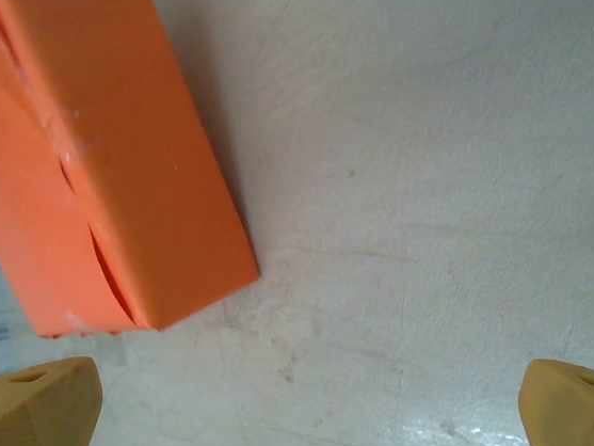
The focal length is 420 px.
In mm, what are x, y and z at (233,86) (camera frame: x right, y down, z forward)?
(-35, -75, 234)

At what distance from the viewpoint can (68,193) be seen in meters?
0.183

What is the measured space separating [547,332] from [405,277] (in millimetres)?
53

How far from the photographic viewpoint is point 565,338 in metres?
0.129

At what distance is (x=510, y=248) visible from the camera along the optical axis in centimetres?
13.9

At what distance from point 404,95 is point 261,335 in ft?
0.481

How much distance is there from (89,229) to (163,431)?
216 mm

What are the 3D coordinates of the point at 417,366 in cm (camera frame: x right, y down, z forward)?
(4.9, 5.8, 16.7)

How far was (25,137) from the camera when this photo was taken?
191 mm

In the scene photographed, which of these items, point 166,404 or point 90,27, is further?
point 166,404

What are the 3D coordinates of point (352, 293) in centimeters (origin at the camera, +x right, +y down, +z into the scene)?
(2.5, 3.2, 18.8)

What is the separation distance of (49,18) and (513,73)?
0.589 ft

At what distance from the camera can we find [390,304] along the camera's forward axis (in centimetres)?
17.4

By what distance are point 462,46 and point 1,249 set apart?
282mm

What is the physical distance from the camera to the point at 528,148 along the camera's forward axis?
5.23 inches

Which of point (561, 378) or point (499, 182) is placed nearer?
point (561, 378)

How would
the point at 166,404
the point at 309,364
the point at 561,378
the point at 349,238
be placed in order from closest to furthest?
1. the point at 561,378
2. the point at 349,238
3. the point at 309,364
4. the point at 166,404

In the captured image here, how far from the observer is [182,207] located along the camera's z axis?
200 millimetres

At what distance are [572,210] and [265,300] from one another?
152 mm

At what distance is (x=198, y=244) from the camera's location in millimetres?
201

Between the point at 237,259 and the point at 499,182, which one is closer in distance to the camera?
the point at 499,182

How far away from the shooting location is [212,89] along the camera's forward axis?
248 millimetres

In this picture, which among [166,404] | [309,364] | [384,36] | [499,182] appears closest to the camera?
[499,182]
